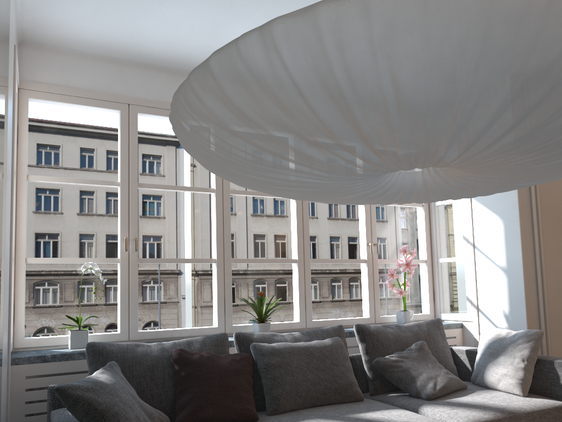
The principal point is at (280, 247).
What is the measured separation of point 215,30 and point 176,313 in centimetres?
5439

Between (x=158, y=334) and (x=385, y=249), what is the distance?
50.4 m

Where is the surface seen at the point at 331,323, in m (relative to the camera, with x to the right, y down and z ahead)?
(0.42, 0.63, 4.01)

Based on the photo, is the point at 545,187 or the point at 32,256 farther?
the point at 32,256

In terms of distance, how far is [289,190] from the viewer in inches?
60.7

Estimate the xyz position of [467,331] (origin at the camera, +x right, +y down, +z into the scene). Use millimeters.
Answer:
(1610, 726, 4194)

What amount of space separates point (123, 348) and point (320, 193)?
1.69 m

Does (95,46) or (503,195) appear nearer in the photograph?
(95,46)

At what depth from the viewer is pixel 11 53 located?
246cm

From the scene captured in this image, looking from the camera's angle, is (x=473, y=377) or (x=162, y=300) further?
(x=162, y=300)

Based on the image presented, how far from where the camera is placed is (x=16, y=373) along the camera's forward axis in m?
2.70

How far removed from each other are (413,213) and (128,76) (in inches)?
2256

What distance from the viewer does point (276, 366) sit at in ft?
9.42

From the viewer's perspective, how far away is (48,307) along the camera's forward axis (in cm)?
5424

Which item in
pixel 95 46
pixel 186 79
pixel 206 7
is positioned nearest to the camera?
pixel 186 79

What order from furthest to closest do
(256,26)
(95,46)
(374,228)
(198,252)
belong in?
(198,252), (374,228), (95,46), (256,26)

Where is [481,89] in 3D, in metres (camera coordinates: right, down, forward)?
(0.37, -0.29, 0.90)

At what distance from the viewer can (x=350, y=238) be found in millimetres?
53013

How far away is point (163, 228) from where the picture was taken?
186 feet

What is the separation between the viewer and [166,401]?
8.59 ft

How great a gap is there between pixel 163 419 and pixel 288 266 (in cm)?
5106

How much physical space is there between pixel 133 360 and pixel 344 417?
1.19m

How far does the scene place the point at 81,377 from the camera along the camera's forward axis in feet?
9.32
